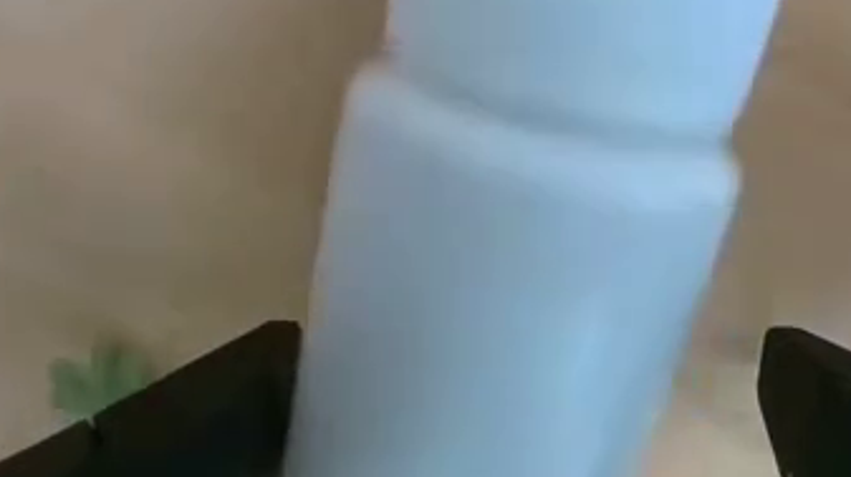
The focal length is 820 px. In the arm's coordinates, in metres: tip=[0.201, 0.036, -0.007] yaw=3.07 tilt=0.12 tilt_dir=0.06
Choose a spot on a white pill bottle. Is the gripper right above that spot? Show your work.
White pill bottle: at (526, 296)
Spot straight below the gripper: (532, 368)
Gap right in the picture ~ 0.000 m
Gap up in the picture ~ 0.023 m
Picture right, in the arm's axes = (cos(yaw), sin(yaw)) = (cos(3.07), sin(3.07)) = (-0.997, 0.072)
Picture up, in the arm's axes = (-sin(yaw), cos(yaw)) = (-0.072, -0.997)
Move = gap right * picture right + gap up * picture up = 0.000 * (-0.997, 0.072) + 0.023 * (-0.072, -0.997) = (-0.002, -0.023) m
Goal = tip + move = (0.201, 0.036) + (-0.002, -0.023) = (0.199, 0.013) m
Length of the move = sqrt((-0.002)**2 + (-0.023)**2) = 0.023 m
Lined up (within 0.02 m)? 0.023 >= 0.02, so no
